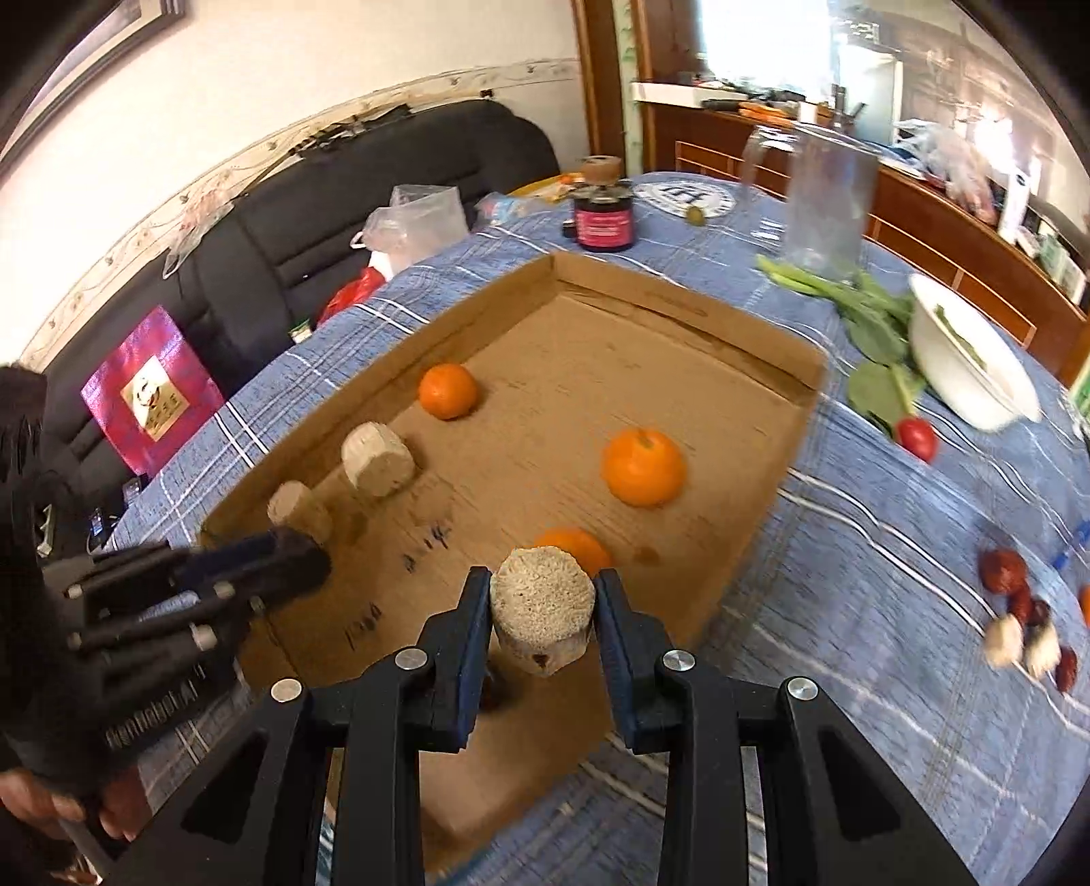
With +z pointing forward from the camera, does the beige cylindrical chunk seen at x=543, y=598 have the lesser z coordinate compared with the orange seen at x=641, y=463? Yes.
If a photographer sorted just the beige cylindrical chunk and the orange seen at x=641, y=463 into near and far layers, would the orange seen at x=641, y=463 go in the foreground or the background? The background.
